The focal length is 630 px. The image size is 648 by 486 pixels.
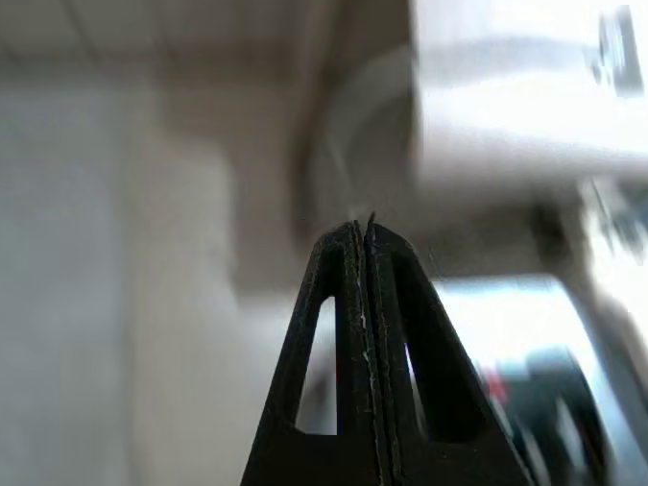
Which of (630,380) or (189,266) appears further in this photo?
(189,266)

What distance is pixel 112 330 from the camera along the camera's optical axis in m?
1.007

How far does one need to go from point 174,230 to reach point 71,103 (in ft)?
0.900

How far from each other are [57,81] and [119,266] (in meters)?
0.307

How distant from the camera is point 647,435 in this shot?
859 millimetres

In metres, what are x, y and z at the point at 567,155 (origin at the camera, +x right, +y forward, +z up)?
(0.147, 0.383, 0.053)

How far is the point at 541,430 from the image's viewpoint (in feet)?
2.828

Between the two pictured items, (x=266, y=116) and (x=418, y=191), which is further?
(x=266, y=116)

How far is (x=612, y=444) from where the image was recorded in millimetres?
860

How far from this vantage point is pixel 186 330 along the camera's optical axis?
3.357 feet

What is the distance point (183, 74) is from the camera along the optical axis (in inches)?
39.26

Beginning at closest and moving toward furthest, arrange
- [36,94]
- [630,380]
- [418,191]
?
[418,191] → [630,380] → [36,94]

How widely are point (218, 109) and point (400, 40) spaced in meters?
0.712

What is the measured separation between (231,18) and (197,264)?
0.393 meters

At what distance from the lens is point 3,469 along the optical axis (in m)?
0.971

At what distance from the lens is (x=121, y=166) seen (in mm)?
1027

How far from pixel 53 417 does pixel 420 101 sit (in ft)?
2.880

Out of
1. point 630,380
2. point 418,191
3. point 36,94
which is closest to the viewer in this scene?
point 418,191

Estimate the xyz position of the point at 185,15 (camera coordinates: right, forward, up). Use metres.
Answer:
(-0.187, 0.837, 0.304)

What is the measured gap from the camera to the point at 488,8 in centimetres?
38.4

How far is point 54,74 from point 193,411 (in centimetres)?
57.9

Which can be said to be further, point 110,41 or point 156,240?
point 156,240

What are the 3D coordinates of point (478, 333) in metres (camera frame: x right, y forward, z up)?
(0.213, 0.863, -0.127)
